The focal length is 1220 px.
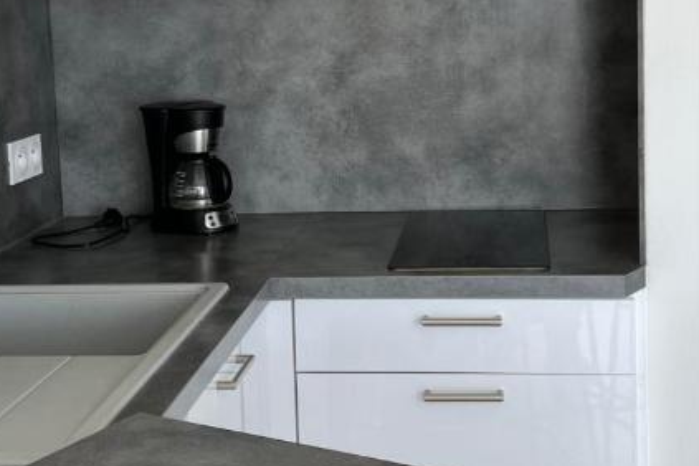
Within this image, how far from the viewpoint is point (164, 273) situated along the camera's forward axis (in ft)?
8.01

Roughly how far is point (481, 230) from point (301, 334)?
20.9 inches

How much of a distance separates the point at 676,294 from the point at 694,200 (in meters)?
0.19

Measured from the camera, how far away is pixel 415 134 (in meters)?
2.94

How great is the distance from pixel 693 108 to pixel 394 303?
2.22 ft

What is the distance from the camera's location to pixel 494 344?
2.37m

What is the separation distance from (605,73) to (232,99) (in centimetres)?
91

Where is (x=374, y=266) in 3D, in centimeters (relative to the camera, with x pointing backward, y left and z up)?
(-245, -5, -7)

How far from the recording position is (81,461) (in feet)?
2.43

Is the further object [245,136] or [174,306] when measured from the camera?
[245,136]

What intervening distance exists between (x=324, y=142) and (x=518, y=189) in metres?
0.48

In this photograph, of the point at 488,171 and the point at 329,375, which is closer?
the point at 329,375

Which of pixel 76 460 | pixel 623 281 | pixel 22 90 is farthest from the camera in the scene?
pixel 22 90

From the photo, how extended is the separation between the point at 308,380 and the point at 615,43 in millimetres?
1081

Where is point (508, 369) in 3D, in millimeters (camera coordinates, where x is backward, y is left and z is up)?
(-2376, -307, -260)

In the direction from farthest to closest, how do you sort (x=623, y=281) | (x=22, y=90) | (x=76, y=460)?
(x=22, y=90)
(x=623, y=281)
(x=76, y=460)

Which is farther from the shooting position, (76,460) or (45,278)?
(45,278)

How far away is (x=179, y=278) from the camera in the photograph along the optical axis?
239 centimetres

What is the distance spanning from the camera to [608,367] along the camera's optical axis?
92.8 inches

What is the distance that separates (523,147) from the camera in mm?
2903

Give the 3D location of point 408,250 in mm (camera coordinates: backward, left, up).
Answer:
(-2556, -125, -34)

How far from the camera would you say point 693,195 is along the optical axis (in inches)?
89.0

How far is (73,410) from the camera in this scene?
5.50 ft
